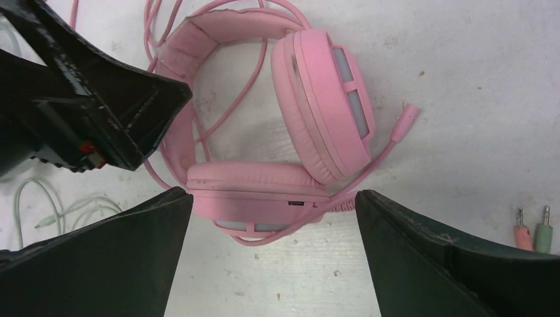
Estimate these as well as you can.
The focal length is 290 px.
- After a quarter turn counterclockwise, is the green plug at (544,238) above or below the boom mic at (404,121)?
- above
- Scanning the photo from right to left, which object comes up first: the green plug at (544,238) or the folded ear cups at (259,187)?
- the green plug
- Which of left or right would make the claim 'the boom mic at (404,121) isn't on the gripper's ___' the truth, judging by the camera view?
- left
